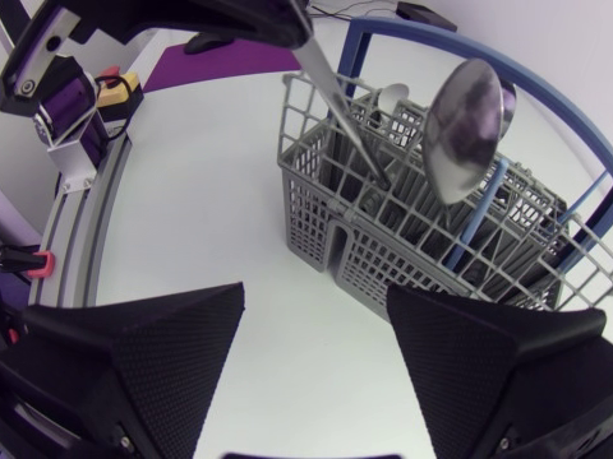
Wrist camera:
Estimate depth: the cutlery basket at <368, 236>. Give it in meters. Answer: 0.186 meters
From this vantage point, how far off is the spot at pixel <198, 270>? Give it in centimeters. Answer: 27.6 centimeters
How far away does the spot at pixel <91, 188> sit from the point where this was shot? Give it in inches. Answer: 11.0 inches
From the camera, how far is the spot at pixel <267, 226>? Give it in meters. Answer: 0.307 meters
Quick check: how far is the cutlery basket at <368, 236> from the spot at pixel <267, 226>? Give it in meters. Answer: 0.146 meters
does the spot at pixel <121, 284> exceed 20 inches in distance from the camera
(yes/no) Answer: No
